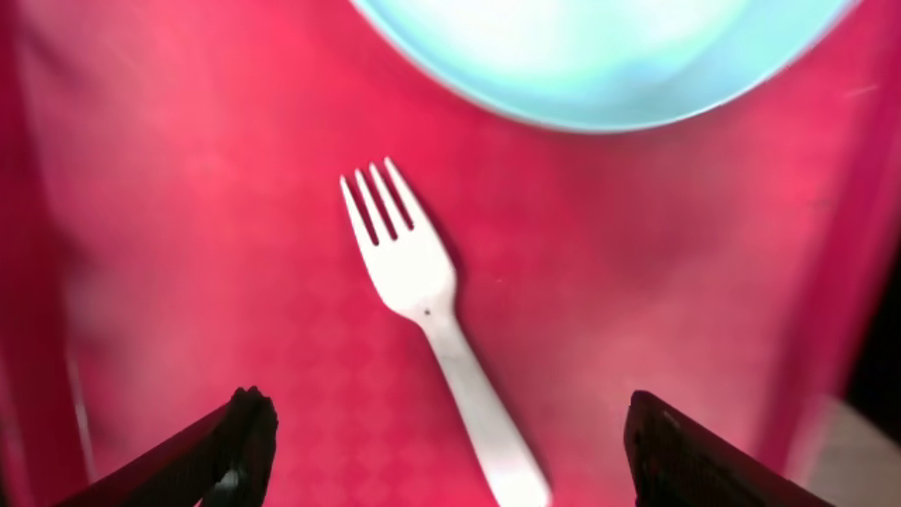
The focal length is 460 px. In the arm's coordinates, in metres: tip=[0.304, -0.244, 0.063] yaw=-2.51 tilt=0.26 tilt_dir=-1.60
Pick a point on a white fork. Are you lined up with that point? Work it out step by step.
White fork: at (416, 275)
Spot straight below the gripper: (416, 303)
Offset right in the image: about 0.000 m
Offset up in the image: about 0.010 m
Image right, in the arm's axes = (cos(yaw), sin(yaw)) = (cos(-2.51), sin(-2.51)) = (-0.807, -0.590)
Image up, in the arm's axes = (-sin(yaw), cos(yaw)) = (0.590, -0.807)
Move = offset right * image right + offset up * image up = 0.000 * (-0.807, -0.590) + 0.010 * (0.590, -0.807) = (0.006, -0.008) m
Target = tip + move = (0.304, -0.244) + (0.006, -0.008) = (0.310, -0.252) m
Length of the move = sqrt(0.006^2 + (-0.008)^2) = 0.010 m
Lined up (within 0.02 m)? 0.010 < 0.02, so yes
